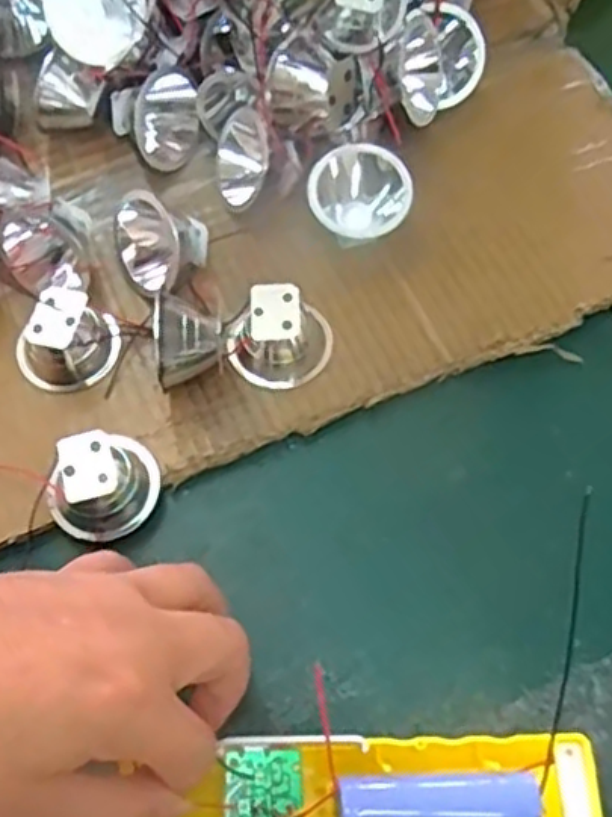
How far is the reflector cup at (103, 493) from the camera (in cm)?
34.5
